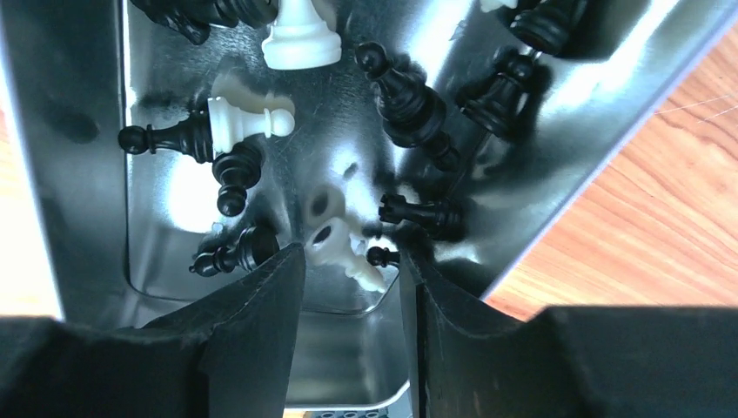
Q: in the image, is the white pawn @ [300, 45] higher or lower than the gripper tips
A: Higher.
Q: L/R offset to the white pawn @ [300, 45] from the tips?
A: Left by 9 mm.
